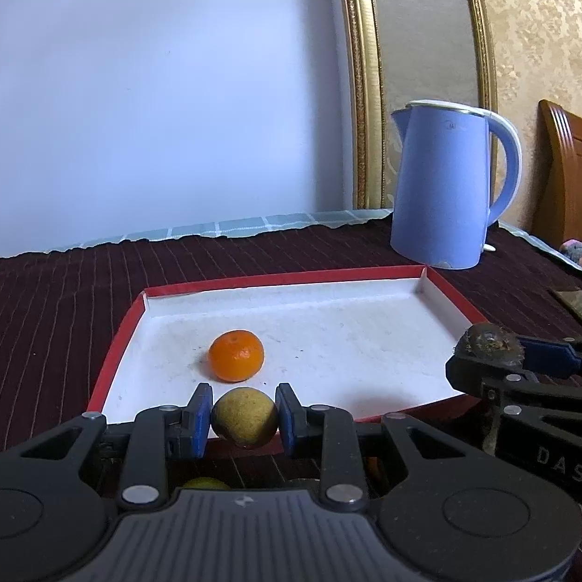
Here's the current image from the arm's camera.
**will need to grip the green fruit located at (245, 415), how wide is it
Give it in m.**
0.026 meters

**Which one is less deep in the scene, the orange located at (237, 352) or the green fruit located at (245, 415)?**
the green fruit

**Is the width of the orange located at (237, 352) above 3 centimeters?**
yep

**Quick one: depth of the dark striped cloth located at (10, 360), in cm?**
31.1 centimeters

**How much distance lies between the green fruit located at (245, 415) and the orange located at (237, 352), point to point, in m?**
0.135 meters

